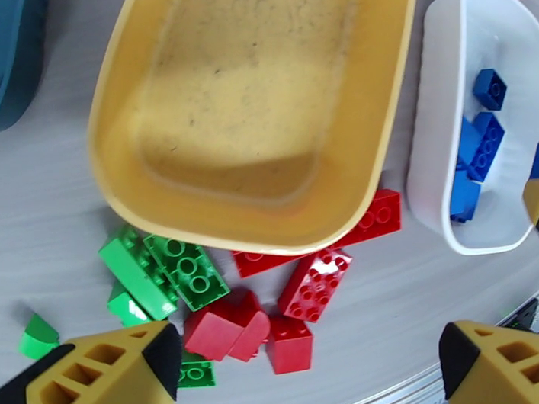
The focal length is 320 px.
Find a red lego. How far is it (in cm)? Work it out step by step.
Position in the image: (314, 282)
Edge pixels: (293, 272), (333, 294)
Apparent span = √((333 - 293)² + (294 - 272)²) = 46 px
Actual span ≈ 3.6 cm
Depth = focal length × actual span / apparent span = 320 × 3.6 / 46 = 25.0 cm
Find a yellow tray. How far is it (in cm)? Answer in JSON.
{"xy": [245, 83], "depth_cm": 21.0}
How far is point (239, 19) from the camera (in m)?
0.20
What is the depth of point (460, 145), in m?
0.25
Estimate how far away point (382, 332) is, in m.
0.30
